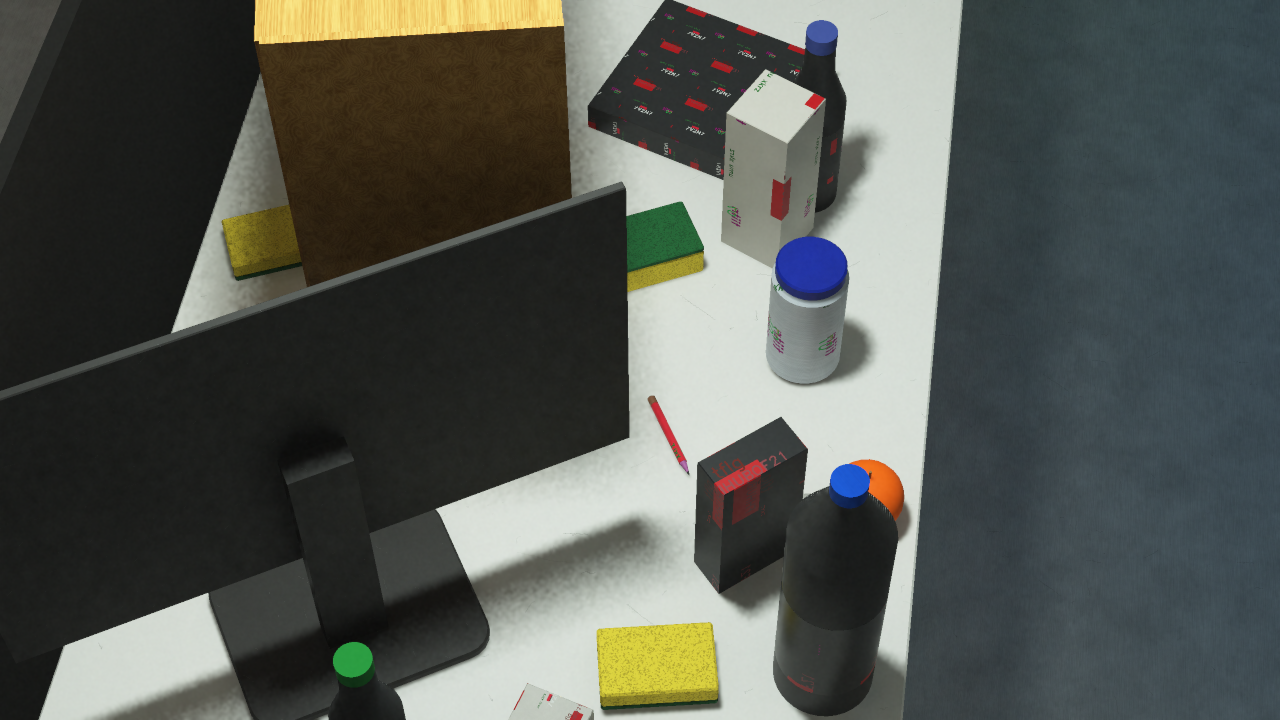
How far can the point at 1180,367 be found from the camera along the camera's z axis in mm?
2961

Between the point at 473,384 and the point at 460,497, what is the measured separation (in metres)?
0.157

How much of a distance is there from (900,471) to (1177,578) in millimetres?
920

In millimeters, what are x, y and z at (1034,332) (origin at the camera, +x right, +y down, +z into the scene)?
(555, -39, 2997)

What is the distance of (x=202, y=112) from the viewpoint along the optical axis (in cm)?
257.3

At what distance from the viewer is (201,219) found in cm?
261.9

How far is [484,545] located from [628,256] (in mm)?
334

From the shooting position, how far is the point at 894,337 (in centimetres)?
207.7

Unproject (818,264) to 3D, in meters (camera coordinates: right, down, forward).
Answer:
(0.163, -0.087, 1.943)

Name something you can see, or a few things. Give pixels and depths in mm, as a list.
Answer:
- bottle [833,595]: 1670 mm
- pen [668,433]: 2003 mm

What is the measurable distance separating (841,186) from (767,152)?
21.3cm

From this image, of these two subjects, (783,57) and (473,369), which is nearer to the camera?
(473,369)

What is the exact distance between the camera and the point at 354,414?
166.2cm

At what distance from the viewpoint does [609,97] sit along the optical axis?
7.270 feet

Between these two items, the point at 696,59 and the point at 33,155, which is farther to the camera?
the point at 696,59

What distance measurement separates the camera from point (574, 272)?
1.639m

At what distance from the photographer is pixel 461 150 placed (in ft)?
5.392

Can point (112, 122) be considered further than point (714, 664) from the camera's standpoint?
Yes
